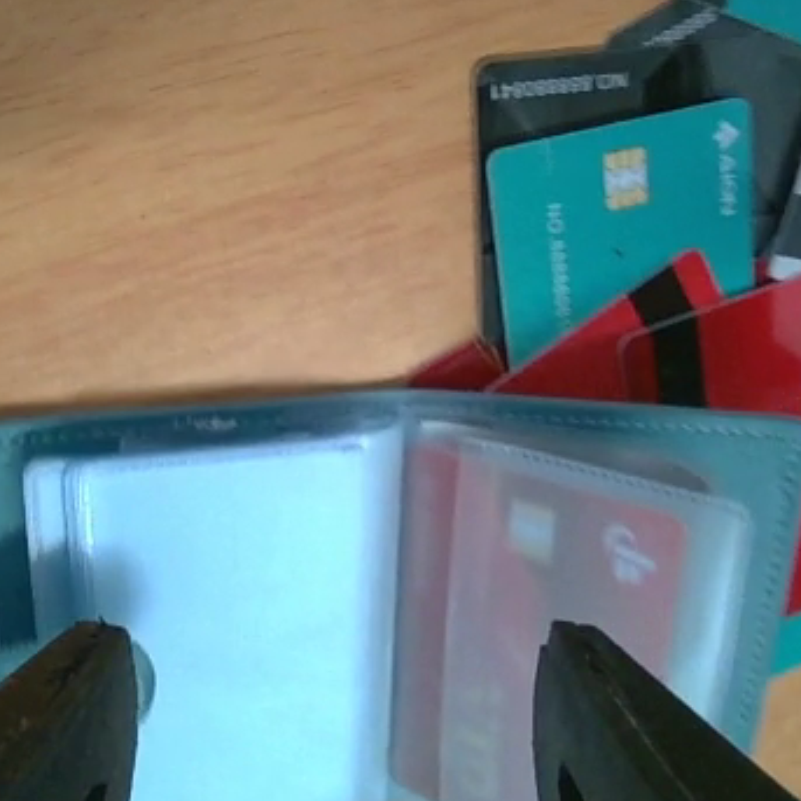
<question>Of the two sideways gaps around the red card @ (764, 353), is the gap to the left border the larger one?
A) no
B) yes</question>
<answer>B</answer>
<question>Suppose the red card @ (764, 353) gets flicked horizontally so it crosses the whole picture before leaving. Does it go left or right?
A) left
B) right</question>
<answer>A</answer>
